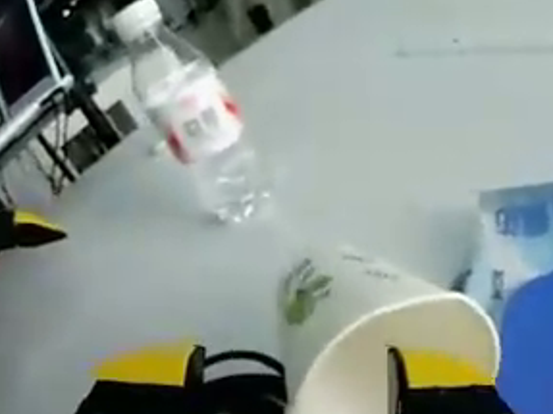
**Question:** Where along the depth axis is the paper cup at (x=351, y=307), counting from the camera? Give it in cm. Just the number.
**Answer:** 10.7

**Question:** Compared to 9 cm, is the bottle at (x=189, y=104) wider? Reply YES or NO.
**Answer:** NO

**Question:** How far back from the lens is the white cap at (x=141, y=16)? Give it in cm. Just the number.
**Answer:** 23.8

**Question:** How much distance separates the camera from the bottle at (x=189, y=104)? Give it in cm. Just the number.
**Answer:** 25.8

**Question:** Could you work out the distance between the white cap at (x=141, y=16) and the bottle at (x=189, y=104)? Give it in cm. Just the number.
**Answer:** 6.7

